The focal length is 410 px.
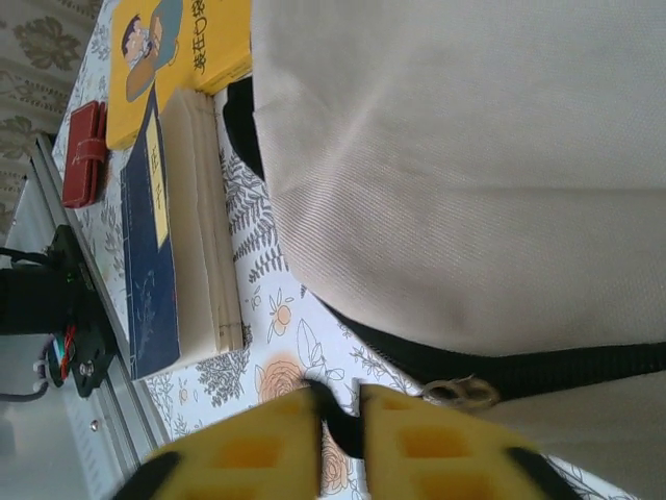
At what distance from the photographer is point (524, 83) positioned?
0.14m

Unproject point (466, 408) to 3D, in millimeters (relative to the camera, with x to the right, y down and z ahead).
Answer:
(38, 46, 118)

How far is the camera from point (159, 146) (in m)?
0.27

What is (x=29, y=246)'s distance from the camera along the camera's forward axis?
0.55m

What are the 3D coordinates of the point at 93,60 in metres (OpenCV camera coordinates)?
(-0.286, -0.222, 0.473)

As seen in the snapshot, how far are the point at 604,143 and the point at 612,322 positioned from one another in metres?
0.05

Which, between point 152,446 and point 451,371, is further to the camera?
point 152,446

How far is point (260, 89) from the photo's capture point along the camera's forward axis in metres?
0.17

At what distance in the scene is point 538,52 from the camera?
137mm

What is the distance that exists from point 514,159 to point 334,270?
71 millimetres

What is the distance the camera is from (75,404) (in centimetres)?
40.0

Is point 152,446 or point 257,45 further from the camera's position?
point 152,446

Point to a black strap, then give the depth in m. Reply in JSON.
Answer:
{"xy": [541, 365], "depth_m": 0.115}

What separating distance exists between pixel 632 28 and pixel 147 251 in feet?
0.97

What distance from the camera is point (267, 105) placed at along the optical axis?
0.540 ft

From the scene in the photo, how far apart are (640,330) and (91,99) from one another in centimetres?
54.5

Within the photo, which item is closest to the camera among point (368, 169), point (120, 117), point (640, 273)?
point (640, 273)

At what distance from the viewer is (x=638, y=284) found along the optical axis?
0.368 ft
